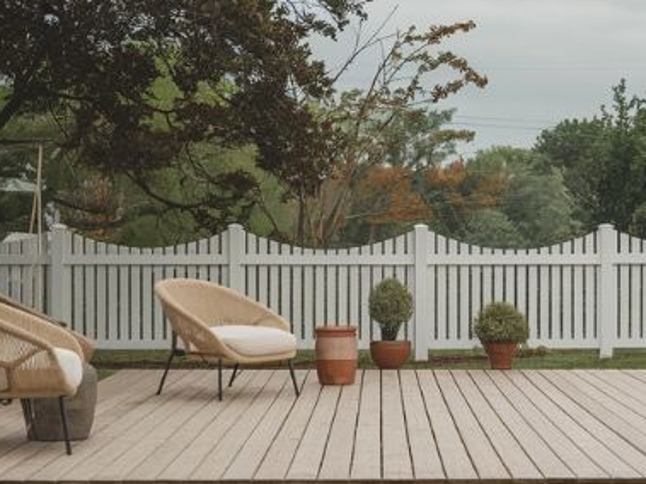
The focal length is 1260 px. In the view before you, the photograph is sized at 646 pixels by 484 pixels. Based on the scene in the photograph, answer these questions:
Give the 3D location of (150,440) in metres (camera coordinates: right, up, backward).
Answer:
(-0.78, -0.91, -5.80)

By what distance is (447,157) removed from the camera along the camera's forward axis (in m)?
28.8

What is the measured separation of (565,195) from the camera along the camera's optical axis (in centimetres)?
3258

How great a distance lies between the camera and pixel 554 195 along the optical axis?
3179 cm

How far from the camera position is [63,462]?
515 cm

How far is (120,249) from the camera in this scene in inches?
485

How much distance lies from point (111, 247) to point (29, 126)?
7.47 metres

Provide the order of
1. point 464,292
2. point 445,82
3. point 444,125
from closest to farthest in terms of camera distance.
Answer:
1. point 464,292
2. point 445,82
3. point 444,125

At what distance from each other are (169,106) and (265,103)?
25.0 ft

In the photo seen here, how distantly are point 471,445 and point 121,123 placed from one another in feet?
24.8

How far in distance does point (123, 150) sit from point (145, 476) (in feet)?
24.6

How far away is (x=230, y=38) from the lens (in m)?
11.1

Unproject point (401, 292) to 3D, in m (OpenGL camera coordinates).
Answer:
(0.65, -0.42, -10.46)

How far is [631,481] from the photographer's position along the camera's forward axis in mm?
4623

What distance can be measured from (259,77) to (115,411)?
5.04 meters

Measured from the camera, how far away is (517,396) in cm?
771

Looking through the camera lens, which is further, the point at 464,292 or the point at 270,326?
the point at 464,292

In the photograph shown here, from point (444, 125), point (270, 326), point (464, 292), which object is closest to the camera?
point (270, 326)

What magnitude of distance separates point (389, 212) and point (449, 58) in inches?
128

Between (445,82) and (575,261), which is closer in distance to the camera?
(575,261)

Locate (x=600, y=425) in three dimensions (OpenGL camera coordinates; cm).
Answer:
(138, -91, -622)

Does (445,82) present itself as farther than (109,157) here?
Yes

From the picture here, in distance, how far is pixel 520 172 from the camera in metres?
32.6
